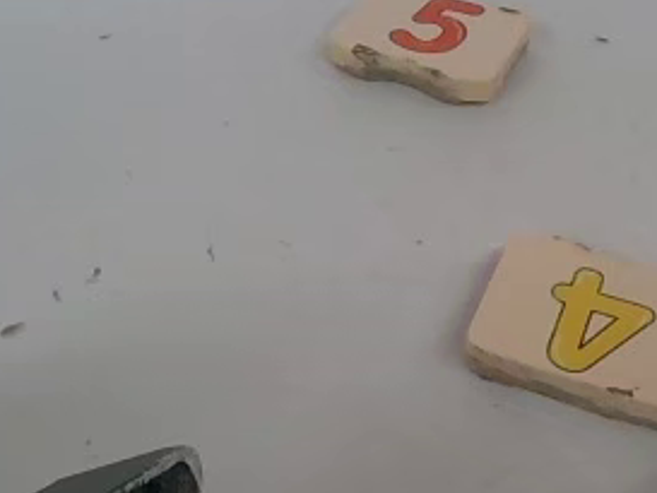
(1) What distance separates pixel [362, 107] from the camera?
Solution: 18.3 centimetres
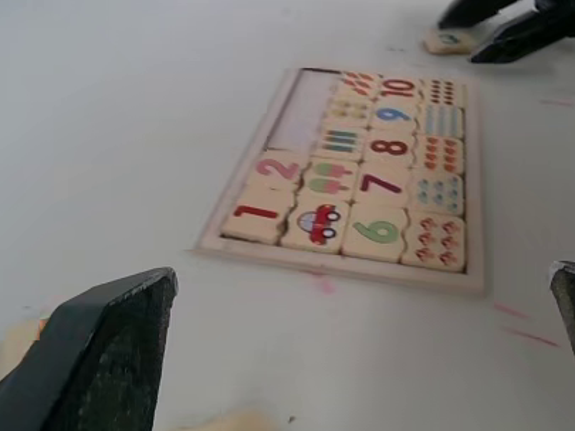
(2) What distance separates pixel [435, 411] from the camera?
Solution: 19.3 centimetres
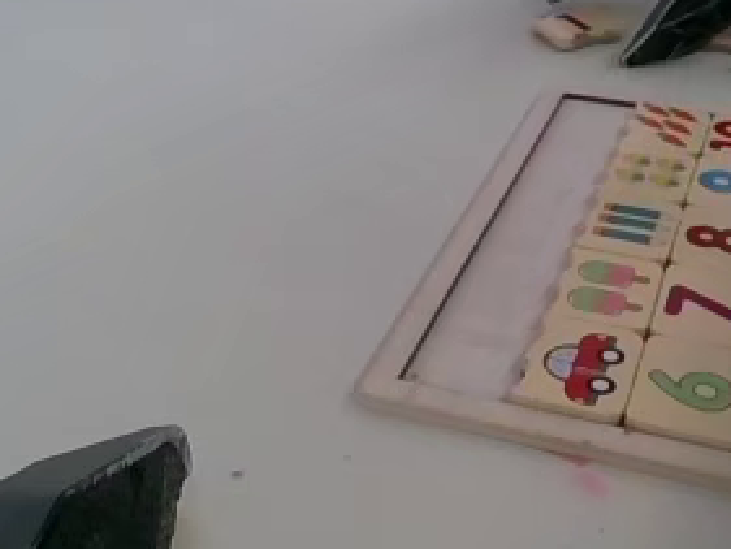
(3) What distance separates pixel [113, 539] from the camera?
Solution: 8.1 centimetres
